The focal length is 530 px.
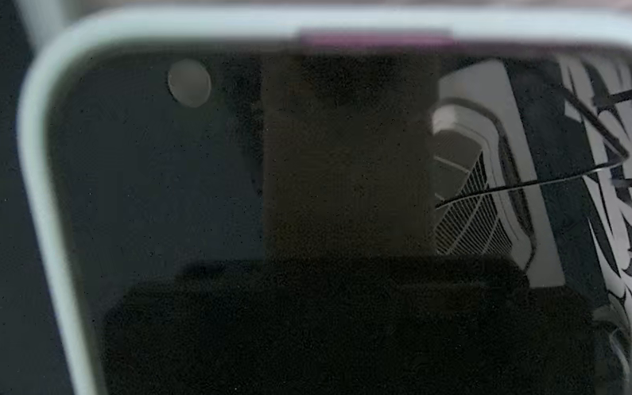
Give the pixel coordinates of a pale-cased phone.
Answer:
(366, 277)

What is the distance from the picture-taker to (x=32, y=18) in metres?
0.102

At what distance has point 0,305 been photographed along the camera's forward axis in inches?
4.48

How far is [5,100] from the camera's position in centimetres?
10.4

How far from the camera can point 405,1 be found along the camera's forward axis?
10.3 centimetres

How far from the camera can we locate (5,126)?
0.346ft
